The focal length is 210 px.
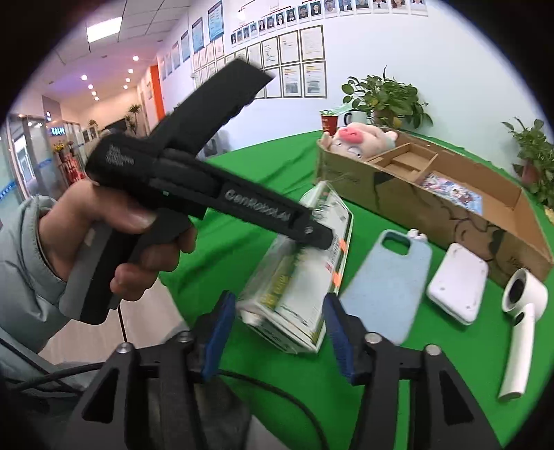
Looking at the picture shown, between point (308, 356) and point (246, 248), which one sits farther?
point (246, 248)

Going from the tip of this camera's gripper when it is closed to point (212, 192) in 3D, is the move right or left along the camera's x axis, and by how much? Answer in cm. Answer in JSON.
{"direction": "left", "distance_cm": 3.2}

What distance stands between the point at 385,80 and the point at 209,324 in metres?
1.308

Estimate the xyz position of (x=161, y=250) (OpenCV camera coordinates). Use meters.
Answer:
(-0.074, 0.007, 0.119)

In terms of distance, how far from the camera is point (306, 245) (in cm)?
15.6

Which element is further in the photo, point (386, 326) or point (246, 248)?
point (246, 248)

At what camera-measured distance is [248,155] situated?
0.556 metres

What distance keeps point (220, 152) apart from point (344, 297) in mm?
2860

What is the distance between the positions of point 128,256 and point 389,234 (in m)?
0.274

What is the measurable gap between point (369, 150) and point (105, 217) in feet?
1.149

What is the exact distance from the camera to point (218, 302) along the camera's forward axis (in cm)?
10.3

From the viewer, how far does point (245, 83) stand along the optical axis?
10.4cm

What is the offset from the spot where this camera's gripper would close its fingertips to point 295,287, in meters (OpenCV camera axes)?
(0.009, -0.005, 0.006)

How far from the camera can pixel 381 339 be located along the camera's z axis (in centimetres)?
7.3

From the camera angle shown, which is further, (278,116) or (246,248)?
(278,116)

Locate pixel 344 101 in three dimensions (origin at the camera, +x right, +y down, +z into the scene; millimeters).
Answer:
(349, -750, 938)

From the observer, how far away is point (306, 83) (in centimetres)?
132.3

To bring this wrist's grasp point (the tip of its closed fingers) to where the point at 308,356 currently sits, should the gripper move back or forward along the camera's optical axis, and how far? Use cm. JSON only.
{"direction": "forward", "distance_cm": 2.3}

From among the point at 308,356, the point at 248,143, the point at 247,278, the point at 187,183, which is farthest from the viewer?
the point at 248,143

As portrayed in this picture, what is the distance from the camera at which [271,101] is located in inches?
66.02

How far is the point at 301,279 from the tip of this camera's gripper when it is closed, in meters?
0.020

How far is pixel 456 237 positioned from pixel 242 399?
29.1cm

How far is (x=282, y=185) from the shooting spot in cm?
38.4

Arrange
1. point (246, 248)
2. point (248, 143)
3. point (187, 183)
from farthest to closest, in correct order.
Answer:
point (248, 143) > point (246, 248) > point (187, 183)

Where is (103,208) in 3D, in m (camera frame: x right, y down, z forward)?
(-0.087, -0.015, 0.077)

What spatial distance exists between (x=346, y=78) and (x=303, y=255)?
149.7 cm

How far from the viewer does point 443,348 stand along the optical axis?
0.132m
